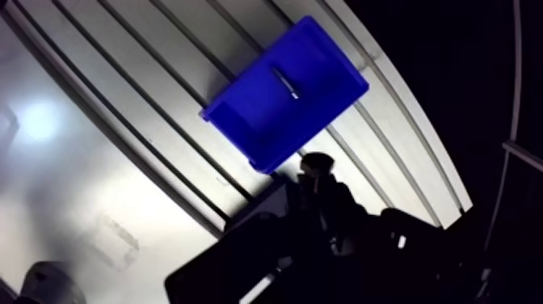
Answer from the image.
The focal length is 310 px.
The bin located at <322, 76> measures 10.1 cm across.
